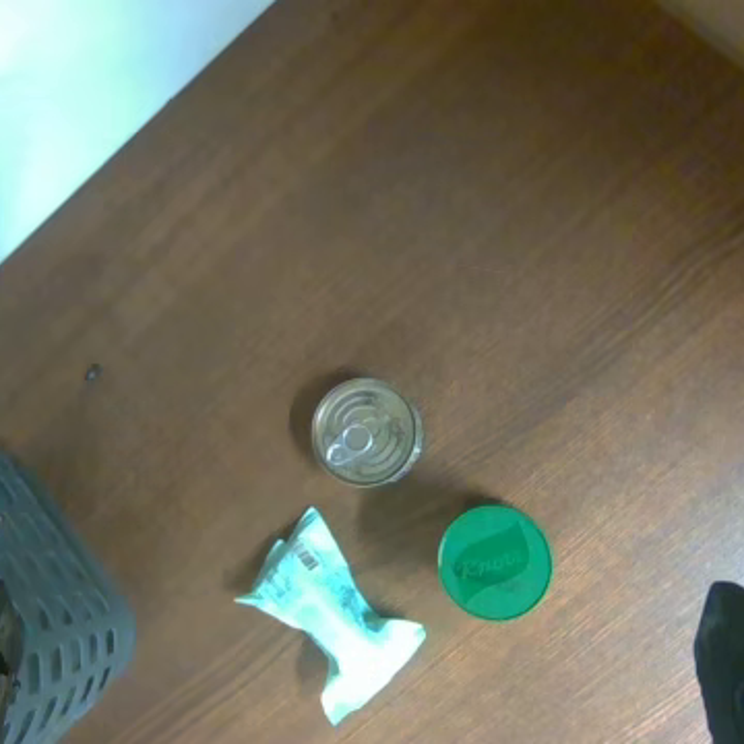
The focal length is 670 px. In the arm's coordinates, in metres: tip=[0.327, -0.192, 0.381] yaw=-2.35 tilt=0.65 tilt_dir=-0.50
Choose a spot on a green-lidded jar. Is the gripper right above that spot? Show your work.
Green-lidded jar: at (494, 556)
Where the gripper would land: (474, 528)
Offset right in the image: about 0.011 m
Offset up in the image: about -0.016 m
Image right, in the arm's axes = (cos(yaw), sin(yaw)) = (cos(-2.35), sin(-2.35)) = (-0.703, -0.711)
Image up, in the arm's axes = (-sin(yaw), cos(yaw)) = (0.711, -0.703)
Move = offset right * image right + offset up * image up = 0.011 * (-0.703, -0.711) + (-0.016) * (0.711, -0.703) = (-0.019, 0.003) m
New position = tip + move = (0.327, -0.192) + (-0.019, 0.003) = (0.308, -0.189) m
Length of the move = sqrt((-0.019)^2 + 0.003^2) = 0.019 m
Lined up (within 0.02 m)? 0.019 < 0.02, so yes
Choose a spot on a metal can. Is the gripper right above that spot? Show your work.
Metal can: at (364, 416)
Where the gripper would land: (474, 528)
Offset right in the image: about -0.077 m
Offset up in the image: about 0.074 m
Image right, in the arm's axes = (cos(yaw), sin(yaw)) = (cos(-2.35), sin(-2.35)) = (-0.703, -0.711)
Image up, in the arm's axes = (-sin(yaw), cos(yaw)) = (0.711, -0.703)
Move = offset right * image right + offset up * image up = -0.077 * (-0.703, -0.711) + 0.074 * (0.711, -0.703) = (0.107, 0.003) m
New position = tip + move = (0.327, -0.192) + (0.107, 0.003) = (0.434, -0.189) m
Length of the move = sqrt(0.107^2 + 0.003^2) = 0.107 m
Lined up (within 0.02 m)? 0.107 >= 0.02, so no
